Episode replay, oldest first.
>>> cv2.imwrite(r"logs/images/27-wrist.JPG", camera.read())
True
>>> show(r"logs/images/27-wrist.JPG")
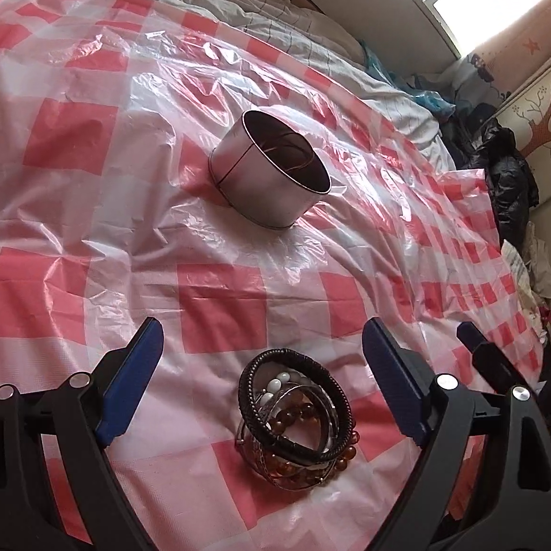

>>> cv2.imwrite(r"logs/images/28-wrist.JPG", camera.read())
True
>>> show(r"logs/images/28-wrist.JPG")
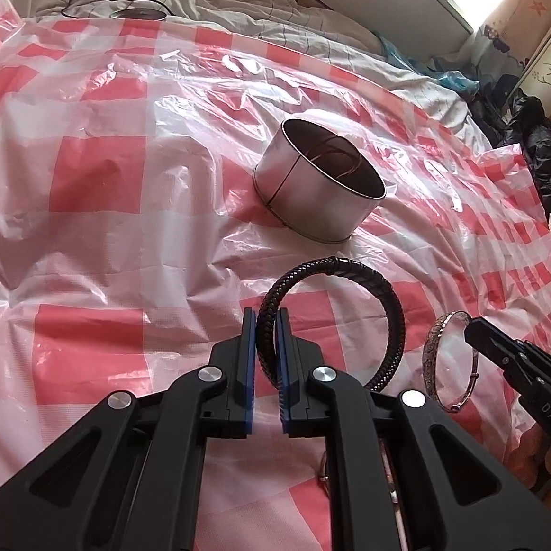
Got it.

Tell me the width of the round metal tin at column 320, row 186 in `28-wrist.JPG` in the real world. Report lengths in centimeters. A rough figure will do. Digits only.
9
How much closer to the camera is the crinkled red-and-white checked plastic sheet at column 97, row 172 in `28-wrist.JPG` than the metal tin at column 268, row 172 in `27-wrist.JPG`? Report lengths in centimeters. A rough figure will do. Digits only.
6
